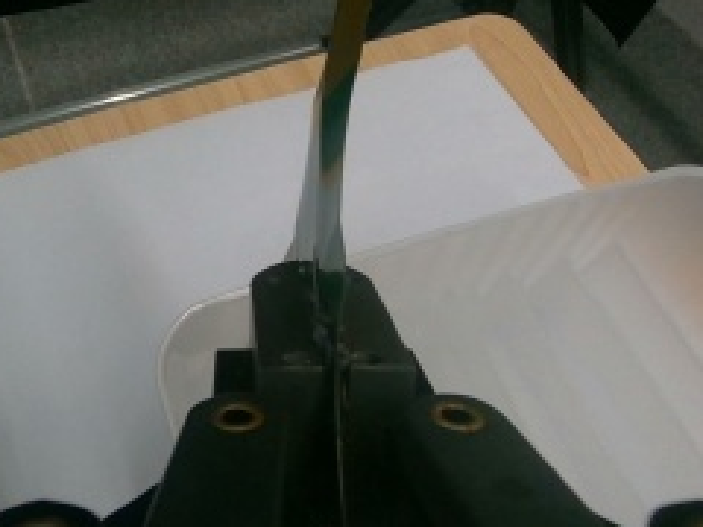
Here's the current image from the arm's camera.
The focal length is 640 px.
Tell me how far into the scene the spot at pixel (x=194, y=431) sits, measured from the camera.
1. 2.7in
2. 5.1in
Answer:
1. 2.7in
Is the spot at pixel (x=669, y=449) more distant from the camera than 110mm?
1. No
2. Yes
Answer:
2. Yes
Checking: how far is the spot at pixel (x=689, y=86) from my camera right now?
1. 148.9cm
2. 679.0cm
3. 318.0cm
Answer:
1. 148.9cm
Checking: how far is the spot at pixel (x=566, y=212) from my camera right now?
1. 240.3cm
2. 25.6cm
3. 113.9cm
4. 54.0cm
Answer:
2. 25.6cm
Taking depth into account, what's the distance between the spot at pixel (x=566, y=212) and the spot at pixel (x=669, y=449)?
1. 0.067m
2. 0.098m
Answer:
2. 0.098m
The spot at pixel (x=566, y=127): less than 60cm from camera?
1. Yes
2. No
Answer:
1. Yes
